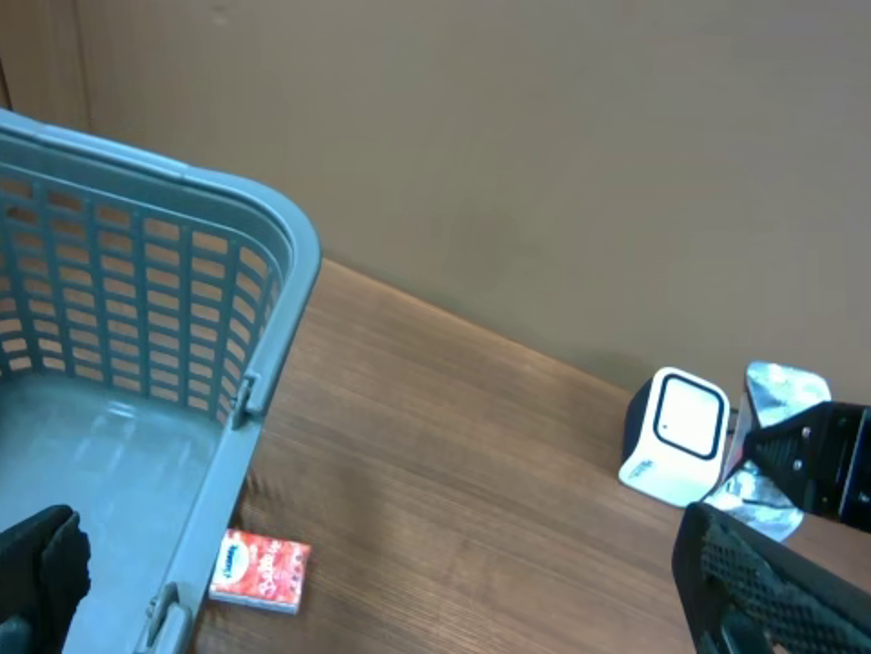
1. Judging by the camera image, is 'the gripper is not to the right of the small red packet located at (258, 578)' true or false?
false
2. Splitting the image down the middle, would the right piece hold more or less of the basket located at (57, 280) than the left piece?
less
